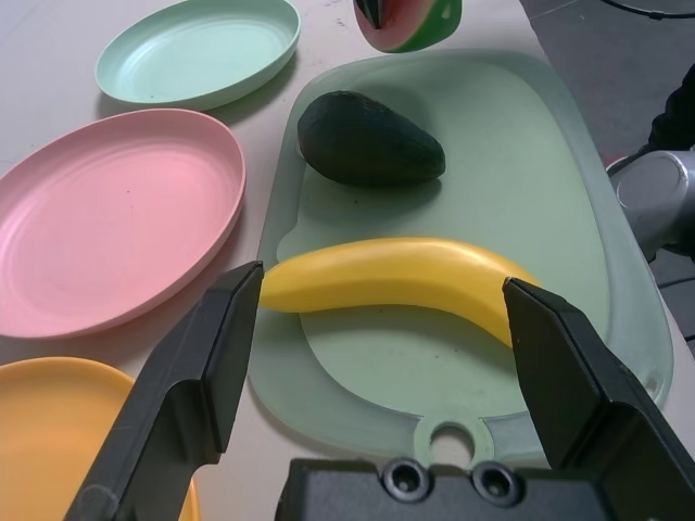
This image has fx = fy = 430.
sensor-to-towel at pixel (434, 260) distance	No towel in this image
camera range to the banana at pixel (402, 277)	196 millimetres
